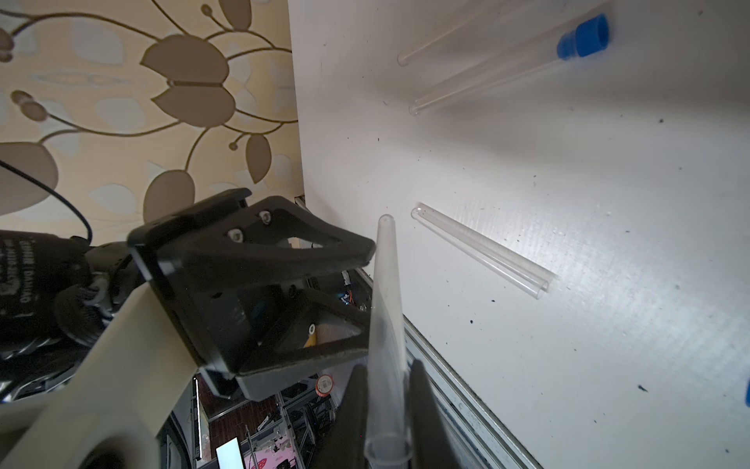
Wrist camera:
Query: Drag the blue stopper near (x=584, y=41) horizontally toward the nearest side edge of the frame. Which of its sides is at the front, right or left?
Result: right
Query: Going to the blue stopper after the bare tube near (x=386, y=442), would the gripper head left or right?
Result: right
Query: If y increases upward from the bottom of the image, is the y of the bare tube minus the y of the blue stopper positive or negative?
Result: negative
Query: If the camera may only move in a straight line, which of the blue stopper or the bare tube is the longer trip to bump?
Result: the blue stopper
